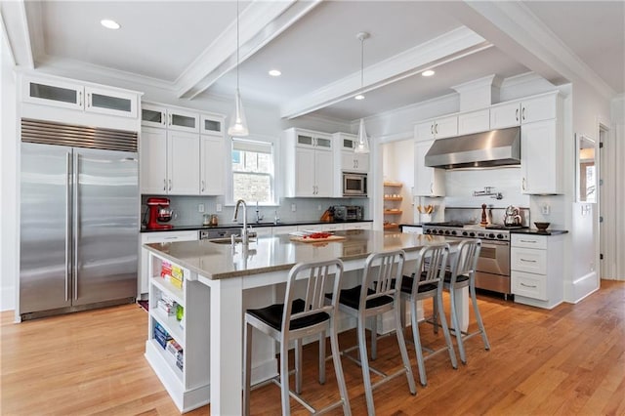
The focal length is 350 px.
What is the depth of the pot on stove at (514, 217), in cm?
459.0
